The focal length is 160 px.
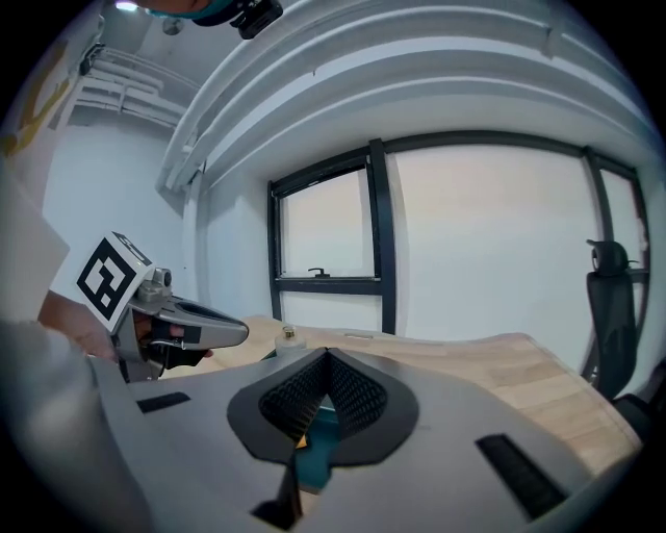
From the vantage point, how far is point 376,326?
89.6cm

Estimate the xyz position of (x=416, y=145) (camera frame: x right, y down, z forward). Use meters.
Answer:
(0.482, -0.706, 0.706)

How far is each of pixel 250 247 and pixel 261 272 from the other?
0.658 ft

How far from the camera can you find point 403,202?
0.810 meters

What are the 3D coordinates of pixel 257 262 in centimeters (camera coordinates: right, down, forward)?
(-54.4, -3.6, 107.3)

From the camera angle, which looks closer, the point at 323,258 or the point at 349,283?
the point at 349,283

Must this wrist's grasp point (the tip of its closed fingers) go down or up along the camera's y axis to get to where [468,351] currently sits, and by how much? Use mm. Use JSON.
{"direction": "down", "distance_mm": 202}

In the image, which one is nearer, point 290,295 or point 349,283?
point 349,283

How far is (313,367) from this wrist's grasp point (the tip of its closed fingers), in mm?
21

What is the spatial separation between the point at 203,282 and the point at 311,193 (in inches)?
50.41

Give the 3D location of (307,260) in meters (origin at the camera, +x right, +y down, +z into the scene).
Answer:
(-0.180, -0.050, 1.106)

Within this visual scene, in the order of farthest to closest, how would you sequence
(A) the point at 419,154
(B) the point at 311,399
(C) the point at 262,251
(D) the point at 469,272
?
(C) the point at 262,251, (A) the point at 419,154, (D) the point at 469,272, (B) the point at 311,399

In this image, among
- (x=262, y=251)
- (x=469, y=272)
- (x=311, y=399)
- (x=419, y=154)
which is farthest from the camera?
(x=262, y=251)

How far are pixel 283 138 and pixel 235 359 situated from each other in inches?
45.09

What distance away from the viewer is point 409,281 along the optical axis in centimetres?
81.9

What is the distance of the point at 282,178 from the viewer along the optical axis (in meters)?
1.122

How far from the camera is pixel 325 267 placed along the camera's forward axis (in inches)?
41.23

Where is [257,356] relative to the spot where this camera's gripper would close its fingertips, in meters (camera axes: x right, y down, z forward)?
(-0.235, 0.232, 0.333)

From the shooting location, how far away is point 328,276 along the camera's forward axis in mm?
1030

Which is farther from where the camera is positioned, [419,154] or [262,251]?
[262,251]

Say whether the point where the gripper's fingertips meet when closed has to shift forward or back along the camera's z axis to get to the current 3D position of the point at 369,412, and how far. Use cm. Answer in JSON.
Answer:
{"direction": "back", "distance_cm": 4.6}

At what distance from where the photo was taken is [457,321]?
699 mm

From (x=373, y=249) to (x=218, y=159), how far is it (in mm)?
1414

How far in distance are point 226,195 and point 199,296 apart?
3.042 feet

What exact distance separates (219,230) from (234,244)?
318mm

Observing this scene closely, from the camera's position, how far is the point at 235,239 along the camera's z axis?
99.8cm

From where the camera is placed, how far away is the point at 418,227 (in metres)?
0.782
